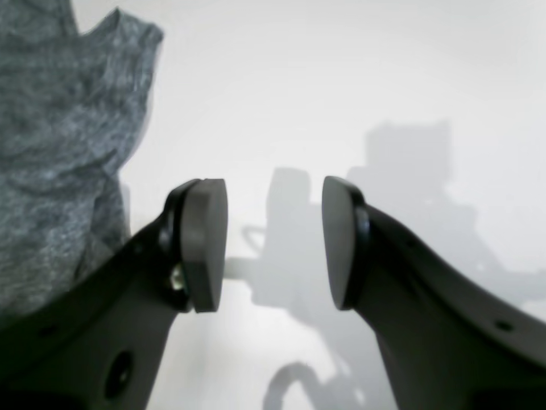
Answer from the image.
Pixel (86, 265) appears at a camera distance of 0.19 metres.
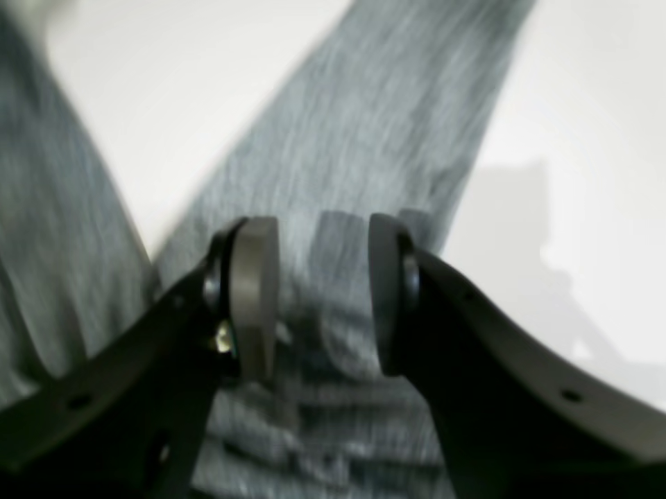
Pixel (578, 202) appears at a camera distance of 0.14 metres.
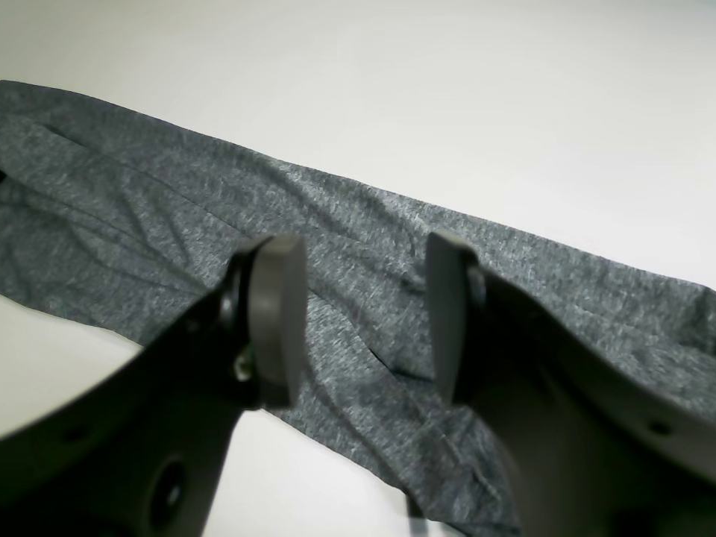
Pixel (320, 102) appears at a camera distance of 0.32 metres.
